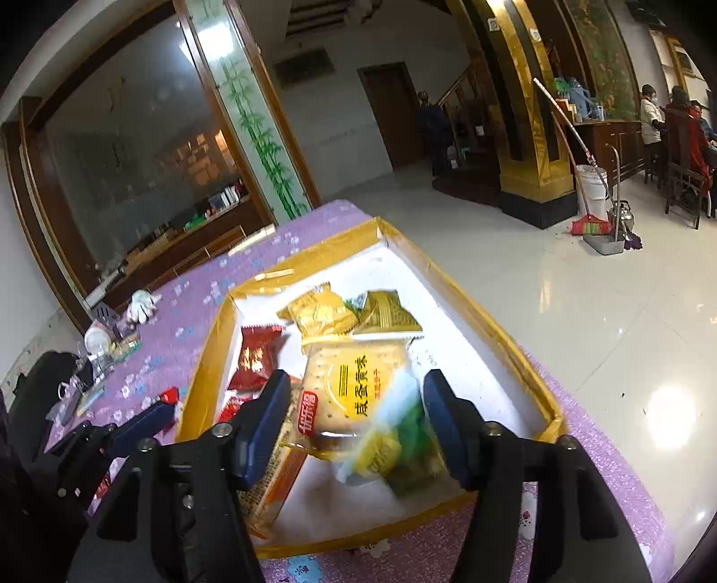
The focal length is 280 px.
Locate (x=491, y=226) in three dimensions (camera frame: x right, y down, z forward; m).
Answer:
(1.042, -0.592, 1.917)

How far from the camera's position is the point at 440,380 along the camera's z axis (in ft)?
0.336

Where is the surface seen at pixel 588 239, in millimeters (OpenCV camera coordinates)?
(1522, -415, 1312)

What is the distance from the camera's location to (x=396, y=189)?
348.1 centimetres

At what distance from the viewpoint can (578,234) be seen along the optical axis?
55.06 inches

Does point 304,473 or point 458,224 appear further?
point 458,224

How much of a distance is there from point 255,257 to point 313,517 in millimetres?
527

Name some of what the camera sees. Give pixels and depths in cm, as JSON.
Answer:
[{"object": "blurred green-yellow packet", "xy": [395, 444], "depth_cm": 12.4}]

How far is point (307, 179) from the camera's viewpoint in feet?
3.922

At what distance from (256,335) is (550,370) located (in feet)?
3.633

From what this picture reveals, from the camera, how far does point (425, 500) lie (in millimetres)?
111

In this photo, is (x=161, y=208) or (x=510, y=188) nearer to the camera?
(x=161, y=208)

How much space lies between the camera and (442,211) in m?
2.419

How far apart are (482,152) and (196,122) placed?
278.7cm

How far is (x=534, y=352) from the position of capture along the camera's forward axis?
994mm

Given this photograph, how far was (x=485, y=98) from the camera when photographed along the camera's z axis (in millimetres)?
1424

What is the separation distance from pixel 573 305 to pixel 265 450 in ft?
4.857

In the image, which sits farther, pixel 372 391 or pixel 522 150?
pixel 522 150
